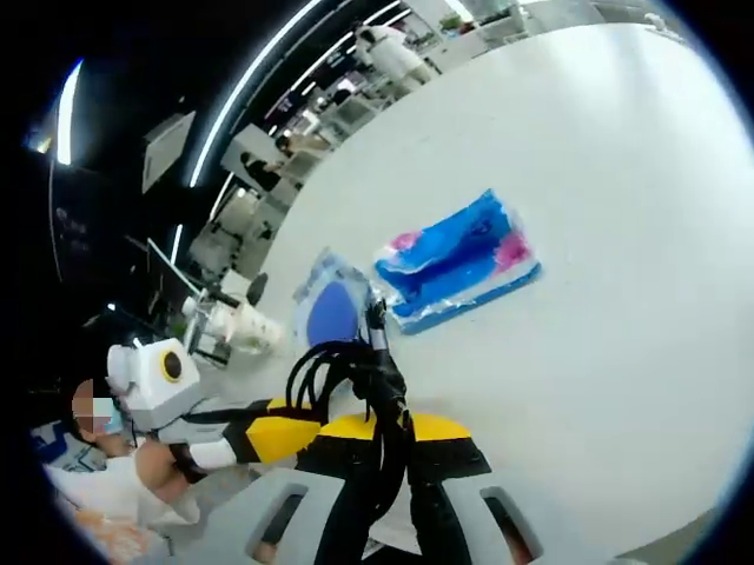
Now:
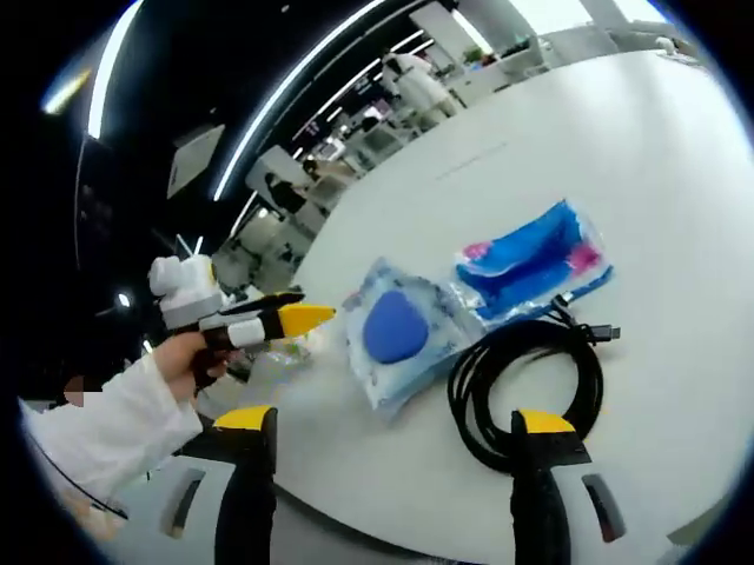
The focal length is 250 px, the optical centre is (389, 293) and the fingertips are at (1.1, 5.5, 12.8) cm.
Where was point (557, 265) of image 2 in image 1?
[484, 259]
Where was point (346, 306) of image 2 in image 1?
[296, 297]
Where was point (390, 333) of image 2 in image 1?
[328, 326]
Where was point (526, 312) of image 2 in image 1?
[440, 311]
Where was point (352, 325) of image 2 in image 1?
[300, 316]
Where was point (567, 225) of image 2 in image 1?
[492, 216]
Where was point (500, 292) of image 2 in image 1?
[420, 288]
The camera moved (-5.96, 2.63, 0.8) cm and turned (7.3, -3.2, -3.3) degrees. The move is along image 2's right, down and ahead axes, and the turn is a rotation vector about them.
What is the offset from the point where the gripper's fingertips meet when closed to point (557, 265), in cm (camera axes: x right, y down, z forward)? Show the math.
Same point in image 1: (484, 259)
Lens distortion: too large to triangulate
Depth: about 17.8 cm
Right of the camera: about 14.5 cm
Down from the camera: about -2.4 cm
Offset = (right, down, depth) - fingertips = (14.5, -2.4, 17.8) - (1.1, 5.5, 12.8) = (13.4, -7.9, 5.0) cm
Would the fingertips close on that exact spot? no
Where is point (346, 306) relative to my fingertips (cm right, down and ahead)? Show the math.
Same point in image 1: (296, 297)
Lens distortion: too large to triangulate
Depth: about 36.6 cm
Right of the camera = (x - centre x) * depth / focal length = (346 - 389) * 36.6 / 250 = -6.3 cm
Down from the camera = (y - centre y) * depth / focal length = (306 - 293) * 36.6 / 250 = 1.9 cm
Offset = (right, down, depth) - fingertips = (-6.3, 1.9, 36.6) - (1.1, 5.5, 12.8) = (-7.4, -3.6, 23.8) cm
Would the fingertips close on that exact spot? no
